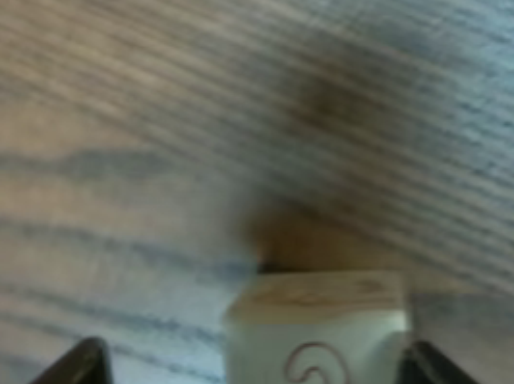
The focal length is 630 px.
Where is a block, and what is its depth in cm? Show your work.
Position in the image: (319, 327)
Opposite edges: (227, 380), (395, 380)
Span in pixels = 395 − 227 = 168 px
Physical span ≈ 2.6 cm
Depth = focal length × physical span ÷ span in pixels = 630 × 2.6 ÷ 168 = 9.8 cm
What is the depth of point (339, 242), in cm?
12.9
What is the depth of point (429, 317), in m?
0.13
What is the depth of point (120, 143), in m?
0.14
